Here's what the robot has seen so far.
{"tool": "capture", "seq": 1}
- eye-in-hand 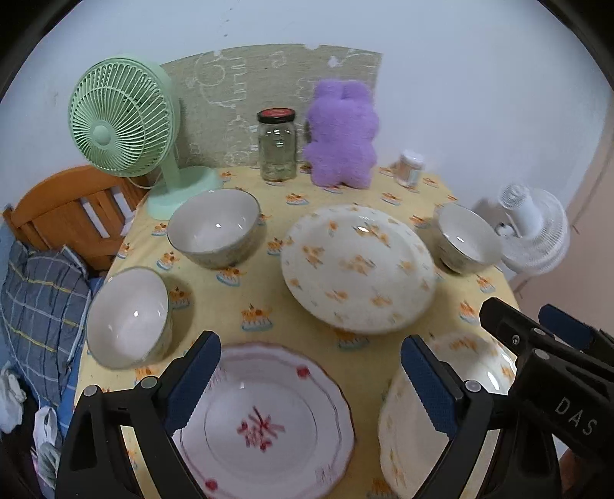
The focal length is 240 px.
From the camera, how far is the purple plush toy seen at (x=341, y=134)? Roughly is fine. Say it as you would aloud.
thirty-seven centimetres

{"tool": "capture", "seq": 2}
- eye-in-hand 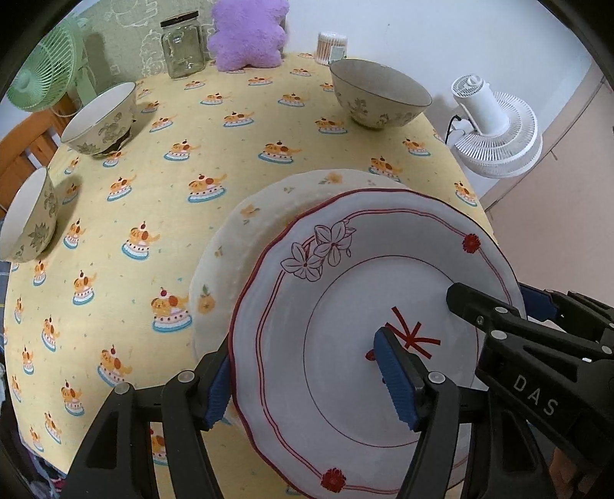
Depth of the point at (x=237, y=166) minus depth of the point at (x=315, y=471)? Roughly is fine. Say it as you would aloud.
thirteen centimetres

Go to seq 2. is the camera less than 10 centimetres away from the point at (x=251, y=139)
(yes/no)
no

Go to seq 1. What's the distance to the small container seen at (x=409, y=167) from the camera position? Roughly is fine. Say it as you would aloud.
forty-three centimetres

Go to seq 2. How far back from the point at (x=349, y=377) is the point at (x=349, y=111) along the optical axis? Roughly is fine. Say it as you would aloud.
eleven centimetres

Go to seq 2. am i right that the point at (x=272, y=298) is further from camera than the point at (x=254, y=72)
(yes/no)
no

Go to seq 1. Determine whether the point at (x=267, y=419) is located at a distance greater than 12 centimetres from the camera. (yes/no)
yes

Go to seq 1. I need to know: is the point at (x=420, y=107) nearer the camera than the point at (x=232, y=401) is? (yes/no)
no

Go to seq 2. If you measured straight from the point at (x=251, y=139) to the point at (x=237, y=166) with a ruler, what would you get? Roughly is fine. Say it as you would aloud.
five centimetres

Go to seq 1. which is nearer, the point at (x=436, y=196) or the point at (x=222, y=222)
the point at (x=222, y=222)

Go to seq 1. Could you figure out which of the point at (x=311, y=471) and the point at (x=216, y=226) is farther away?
the point at (x=216, y=226)

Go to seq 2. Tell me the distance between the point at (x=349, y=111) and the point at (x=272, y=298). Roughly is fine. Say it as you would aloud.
twenty-four centimetres

